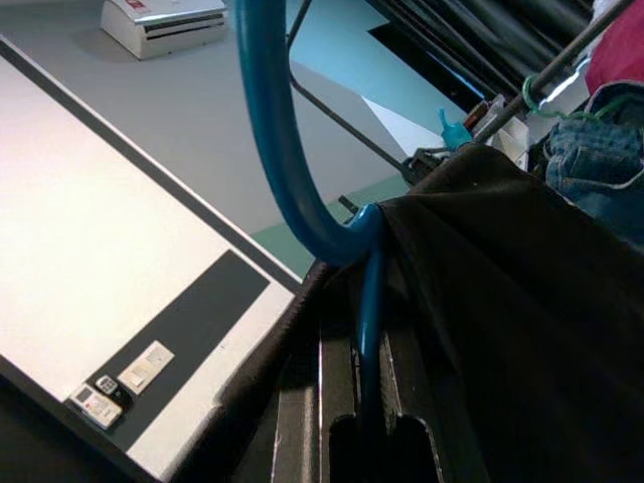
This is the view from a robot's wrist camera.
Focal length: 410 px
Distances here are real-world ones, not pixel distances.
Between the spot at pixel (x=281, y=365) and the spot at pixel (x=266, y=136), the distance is forty-two millimetres.
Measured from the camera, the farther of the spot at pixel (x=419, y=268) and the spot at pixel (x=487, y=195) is the spot at pixel (x=487, y=195).
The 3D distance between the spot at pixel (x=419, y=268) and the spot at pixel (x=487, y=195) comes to fifty-seven millimetres.
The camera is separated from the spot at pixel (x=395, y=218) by ninety-nine millimetres.
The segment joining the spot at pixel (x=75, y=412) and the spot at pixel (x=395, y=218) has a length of one thousand two hundred thirty-eight millimetres.
